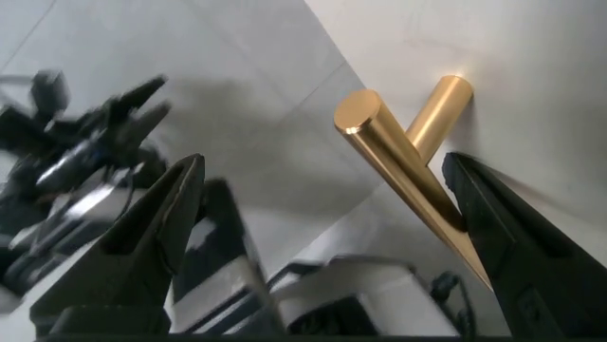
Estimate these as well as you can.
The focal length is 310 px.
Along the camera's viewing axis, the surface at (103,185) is 354 mm out.
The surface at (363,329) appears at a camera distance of 563 mm.
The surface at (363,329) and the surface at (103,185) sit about 485 mm from each other.
